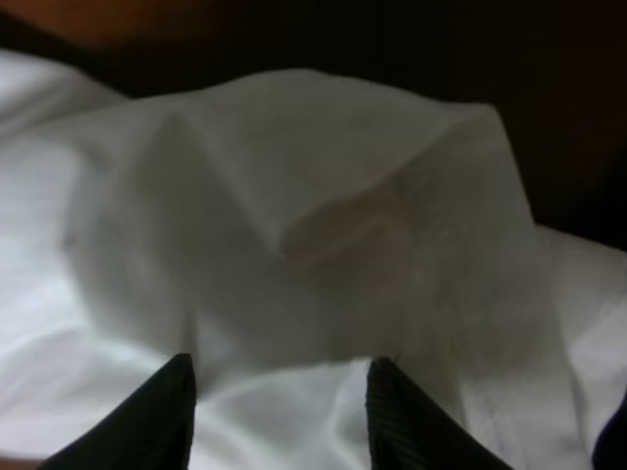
fingertip-to-white cloth located at (278, 213) displacement - 0.0 inches left / 1.4 inches up / 0.6 inches forward
